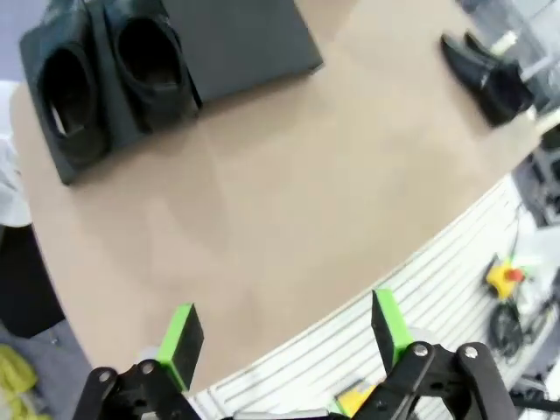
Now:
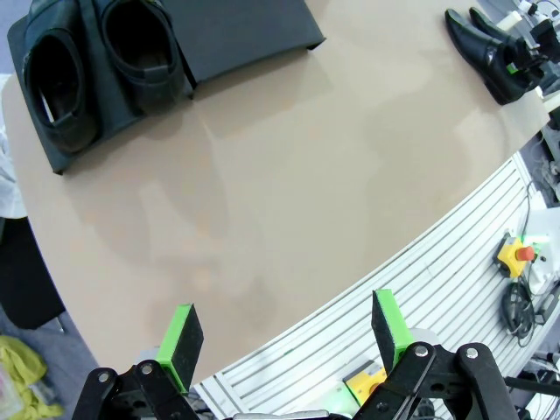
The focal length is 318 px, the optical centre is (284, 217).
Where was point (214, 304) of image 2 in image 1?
[212, 317]
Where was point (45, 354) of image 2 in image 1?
[37, 365]
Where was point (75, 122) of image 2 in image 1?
[85, 135]
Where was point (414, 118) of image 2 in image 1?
[408, 142]
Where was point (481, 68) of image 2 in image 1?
[475, 92]
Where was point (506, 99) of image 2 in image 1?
[498, 121]
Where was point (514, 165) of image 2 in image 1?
[505, 187]
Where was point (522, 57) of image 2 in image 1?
[514, 80]
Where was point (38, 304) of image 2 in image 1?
[36, 312]
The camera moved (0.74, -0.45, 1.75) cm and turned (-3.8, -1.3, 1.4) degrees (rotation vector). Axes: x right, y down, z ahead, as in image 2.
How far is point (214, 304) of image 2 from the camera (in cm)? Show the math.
In image 1: (212, 317)
Lens distortion: too large to triangulate
Estimated depth ≈ 40.8 cm
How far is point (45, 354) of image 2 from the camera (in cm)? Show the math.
In image 1: (37, 365)
Lens distortion: too large to triangulate
Estimated depth ≈ 104.0 cm
